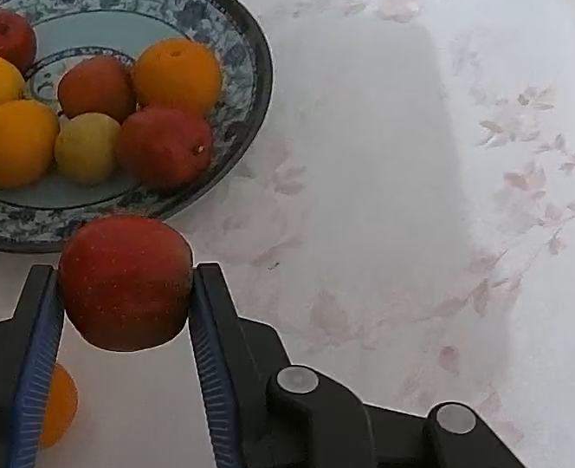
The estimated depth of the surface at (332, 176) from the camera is 21 cm.
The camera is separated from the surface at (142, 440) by 15 cm.
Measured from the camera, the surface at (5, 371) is 8 cm away.
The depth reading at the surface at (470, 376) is 17 cm.
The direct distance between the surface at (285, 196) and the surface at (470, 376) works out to 10 cm.
